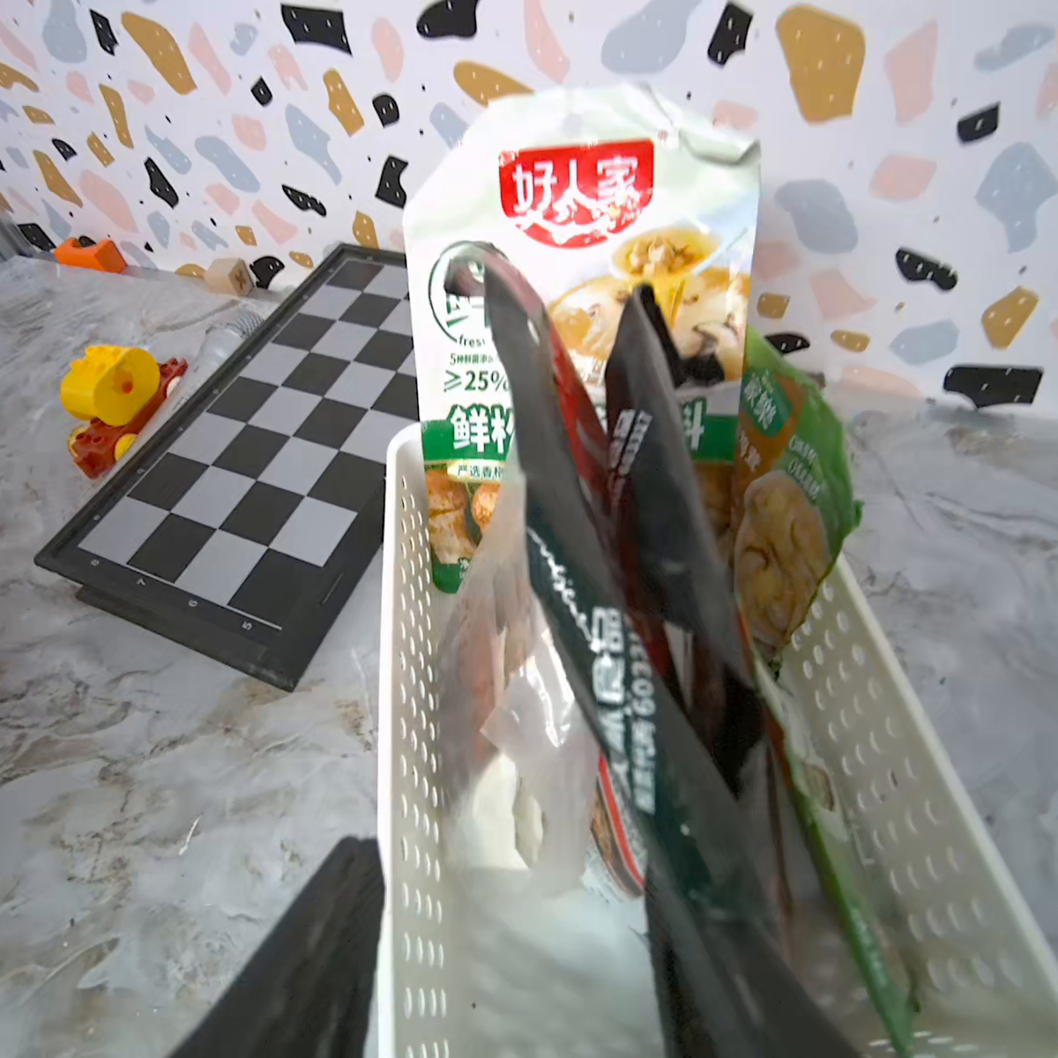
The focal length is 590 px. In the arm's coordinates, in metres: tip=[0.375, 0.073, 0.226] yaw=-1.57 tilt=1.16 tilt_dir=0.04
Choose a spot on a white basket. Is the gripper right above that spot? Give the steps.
White basket: at (409, 640)
Spot straight below the gripper: (558, 987)
Gap right in the picture ~ -0.067 m
Gap up in the picture ~ 0.127 m
Picture right, in the arm's axes = (cos(yaw), sin(yaw)) = (cos(-1.57), sin(-1.57)) = (0.001, -1.000)
Picture up, in the arm's axes = (-sin(yaw), cos(yaw)) = (1.000, 0.001)
Move = gap right * picture right + gap up * picture up = -0.067 * (0.001, -1.000) + 0.127 * (1.000, 0.001) = (0.127, 0.067) m
New position = tip + move = (0.375, 0.073) + (0.127, 0.067) = (0.502, 0.140) m
Distance to move = sqrt(0.127**2 + 0.067**2) = 0.144 m
Lined up (within 0.02 m)? 0.144 >= 0.02, so no
